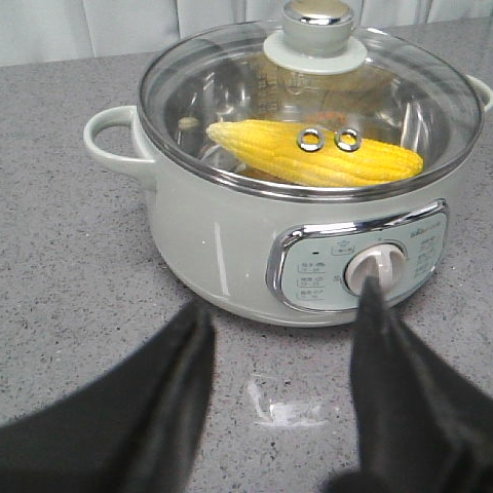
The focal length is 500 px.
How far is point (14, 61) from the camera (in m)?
0.649
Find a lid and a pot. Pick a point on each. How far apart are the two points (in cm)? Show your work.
Lid: pixel (352, 133), depth ≈ 38.8 cm
Pot: pixel (279, 252), depth ≈ 29.0 cm
Gap in the image plane ≈ 10.2 cm
Depth gap = 38.8 - 29.0 = 9.8 cm
Distance = √(gap in the image plane² + depth gap²) = √(10.2² + 9.8²) = 14.1 cm
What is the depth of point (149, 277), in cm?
39.8
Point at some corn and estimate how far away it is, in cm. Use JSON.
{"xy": [264, 144], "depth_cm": 39.7}
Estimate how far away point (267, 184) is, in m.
0.272
